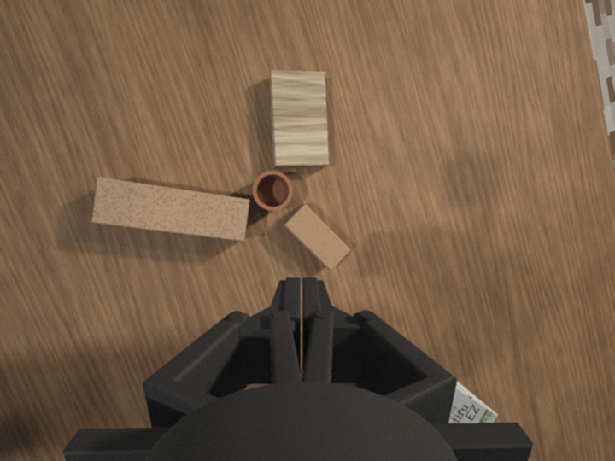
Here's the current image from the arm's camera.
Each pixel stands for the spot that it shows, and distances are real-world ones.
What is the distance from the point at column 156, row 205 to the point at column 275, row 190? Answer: 9.6 centimeters
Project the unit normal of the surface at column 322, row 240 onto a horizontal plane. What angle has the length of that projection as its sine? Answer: 0 degrees
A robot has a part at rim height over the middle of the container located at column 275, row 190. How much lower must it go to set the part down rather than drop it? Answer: 2.2 centimeters
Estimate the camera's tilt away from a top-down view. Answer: 11 degrees
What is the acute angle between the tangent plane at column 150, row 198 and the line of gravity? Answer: 90 degrees
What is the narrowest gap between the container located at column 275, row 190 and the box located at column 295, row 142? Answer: 0.6 centimeters
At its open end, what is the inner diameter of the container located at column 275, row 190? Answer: 2.6 centimeters
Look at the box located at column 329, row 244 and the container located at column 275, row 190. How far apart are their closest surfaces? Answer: 1.1 centimeters
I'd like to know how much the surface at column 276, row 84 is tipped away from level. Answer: 2 degrees
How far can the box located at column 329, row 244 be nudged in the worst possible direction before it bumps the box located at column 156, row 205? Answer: 3.1 centimeters
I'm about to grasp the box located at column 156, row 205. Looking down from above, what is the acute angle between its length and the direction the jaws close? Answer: 8 degrees
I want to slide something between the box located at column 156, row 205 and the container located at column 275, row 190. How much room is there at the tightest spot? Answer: 0.4 centimeters
